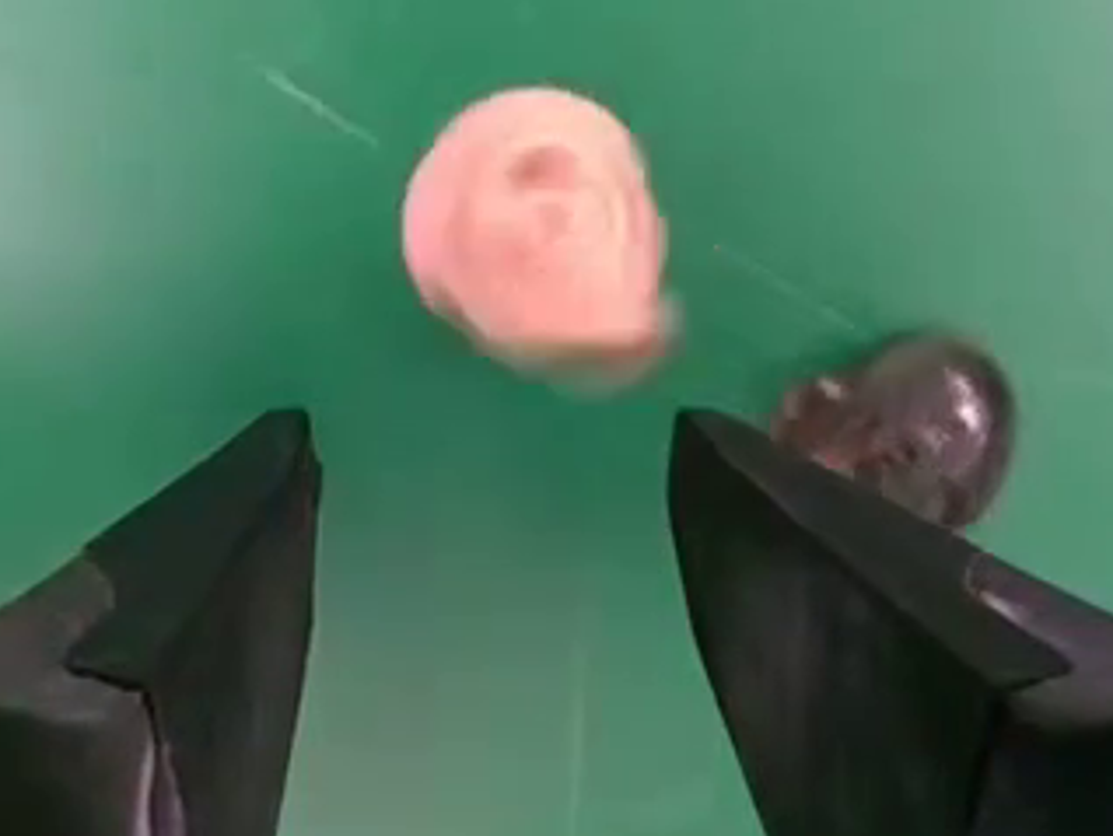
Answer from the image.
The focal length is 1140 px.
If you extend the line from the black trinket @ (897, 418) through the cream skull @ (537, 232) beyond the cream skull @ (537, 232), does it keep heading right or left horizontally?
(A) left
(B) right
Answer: (A)
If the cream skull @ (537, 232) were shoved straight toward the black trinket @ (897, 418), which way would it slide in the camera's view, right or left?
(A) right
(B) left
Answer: (A)
